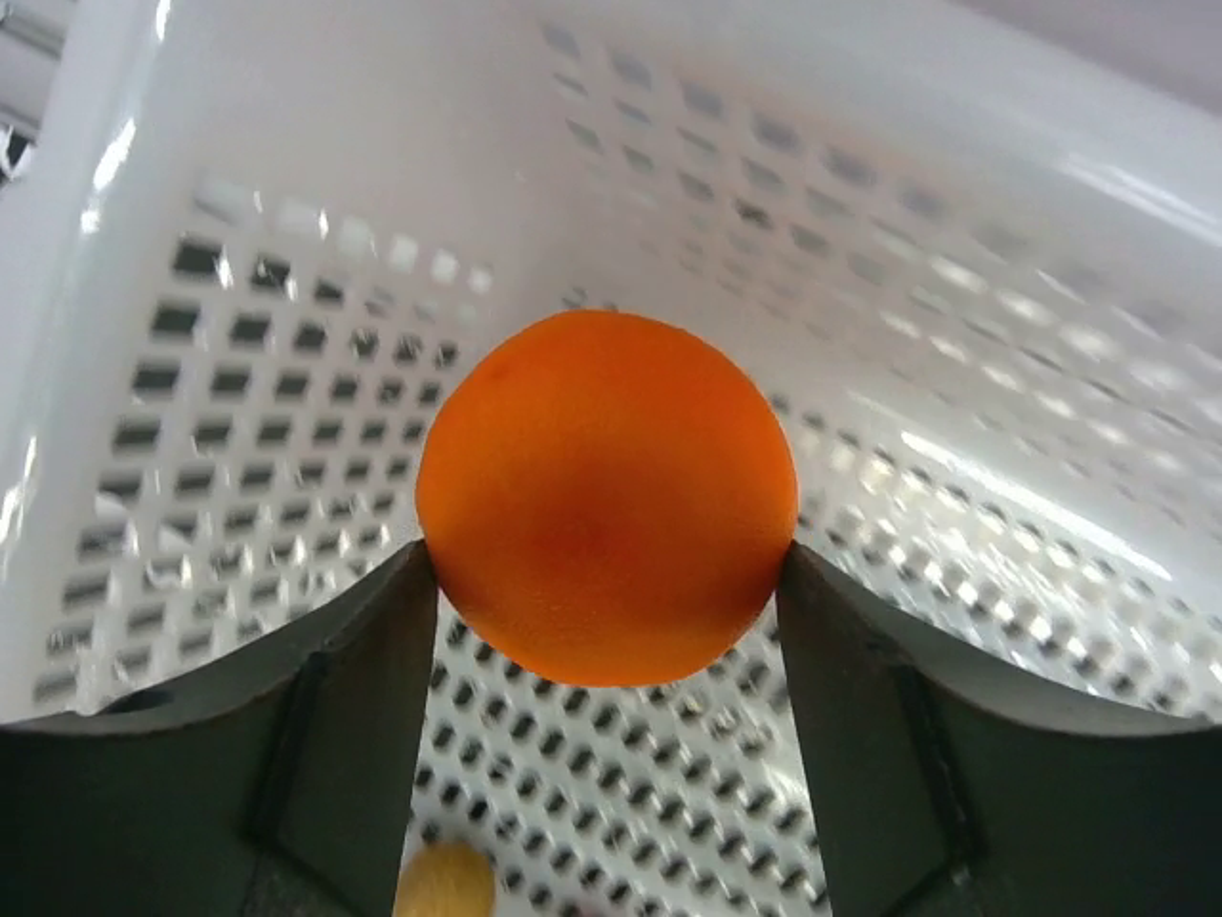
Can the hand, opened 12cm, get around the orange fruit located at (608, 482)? Yes.
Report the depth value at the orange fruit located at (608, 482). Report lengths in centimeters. 12.7cm, roughly.
